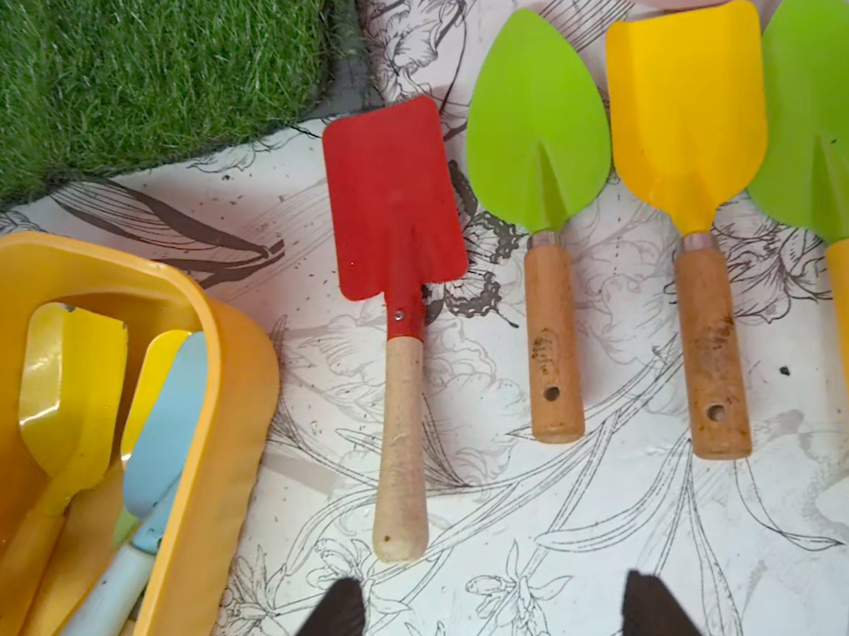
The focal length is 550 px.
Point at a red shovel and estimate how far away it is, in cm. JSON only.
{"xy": [390, 186], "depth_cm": 27.9}
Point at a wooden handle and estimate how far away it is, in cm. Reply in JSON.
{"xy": [711, 356], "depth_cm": 21.7}
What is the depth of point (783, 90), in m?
0.246
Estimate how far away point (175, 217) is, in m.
0.319
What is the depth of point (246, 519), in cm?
27.5
